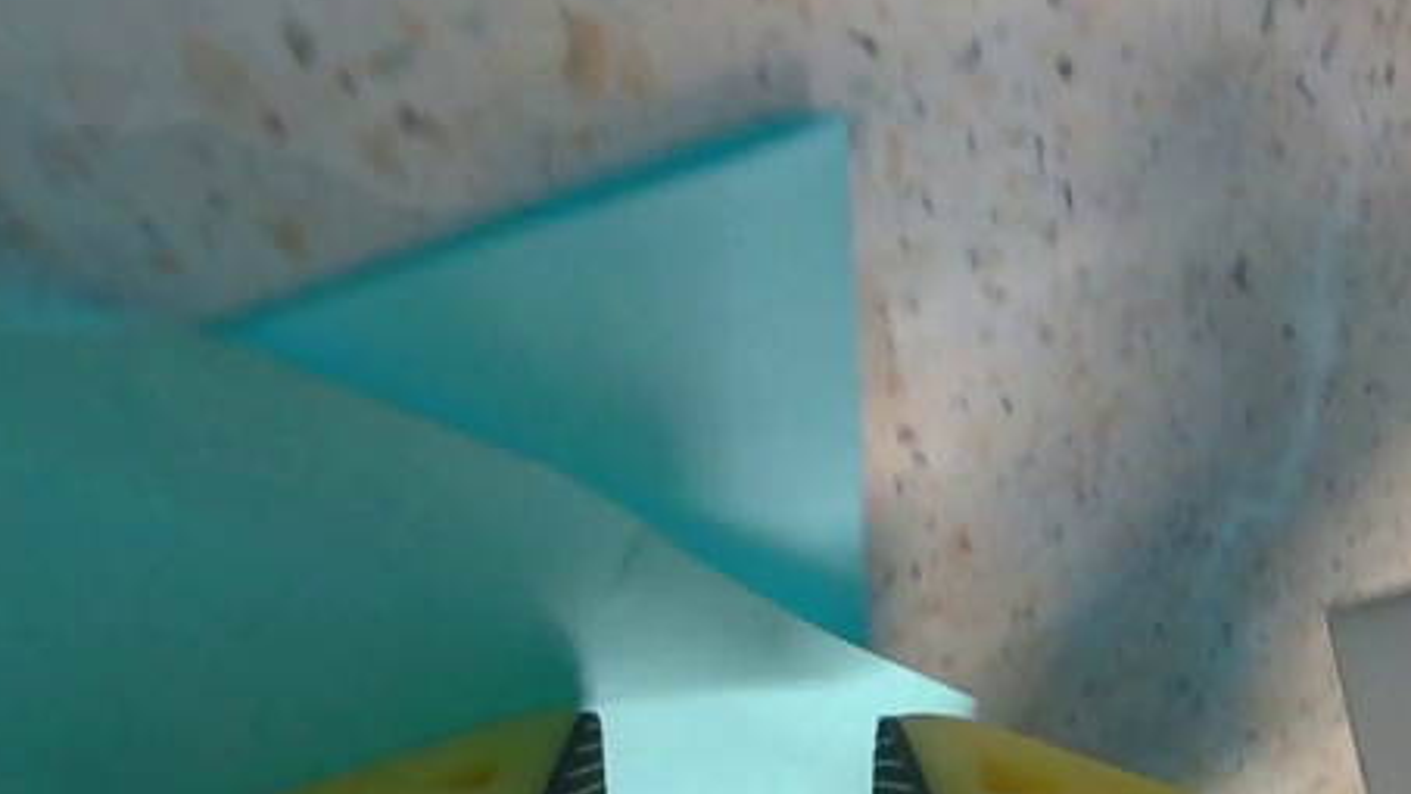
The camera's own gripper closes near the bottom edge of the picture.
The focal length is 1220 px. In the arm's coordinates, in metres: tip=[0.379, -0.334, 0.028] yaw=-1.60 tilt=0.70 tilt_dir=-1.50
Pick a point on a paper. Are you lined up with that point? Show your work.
Paper: pixel (197, 546)
Spot straight below the gripper: (687, 721)
Error right in the image ≈ -0.033 m
Error up in the image ≈ 0.031 m
Image right, in the arm's axes = (cos(yaw), sin(yaw)) = (cos(-1.60), sin(-1.60)) = (-0.029, -1.000)
Image up, in the arm's axes = (-sin(yaw), cos(yaw)) = (1.000, -0.029)
Move = error right × image right + error up × image up = -0.033 × (-0.029, -1.000) + 0.031 × (1.000, -0.029) = (0.032, 0.032) m
Target = tip + move = (0.379, -0.334) + (0.032, 0.032) = (0.411, -0.302) m
Length of the move = √(0.032² + 0.032²) = 0.045 m
Lined up (within 0.02 m)? 0.045 ≥ 0.02, so no
